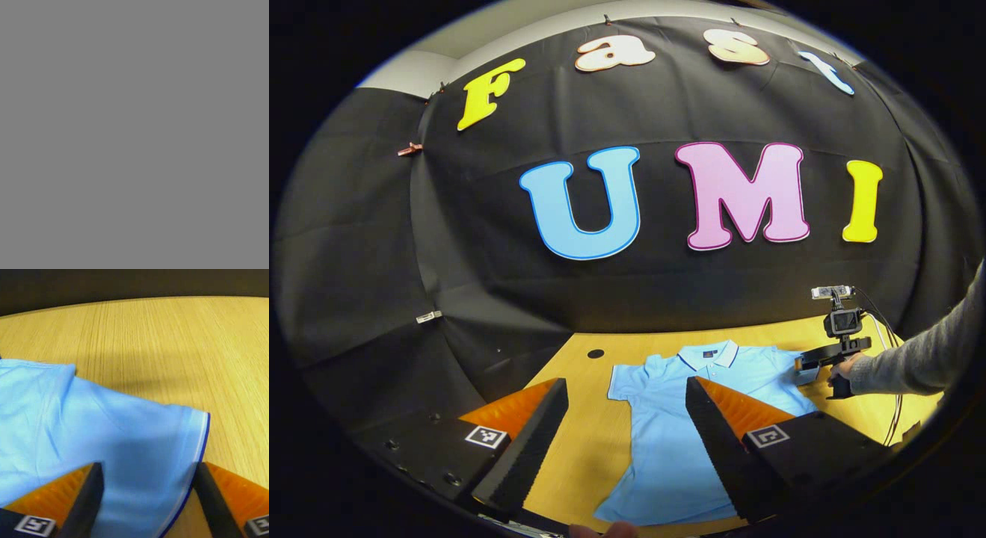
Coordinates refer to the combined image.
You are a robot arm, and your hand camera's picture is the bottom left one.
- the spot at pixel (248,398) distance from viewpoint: 18.2 centimetres
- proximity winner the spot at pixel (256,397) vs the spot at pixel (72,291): The spot at pixel (256,397)
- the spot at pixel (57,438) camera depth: 17.8 centimetres
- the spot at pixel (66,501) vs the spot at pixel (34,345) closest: The spot at pixel (66,501)
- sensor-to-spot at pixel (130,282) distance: 26.7 centimetres
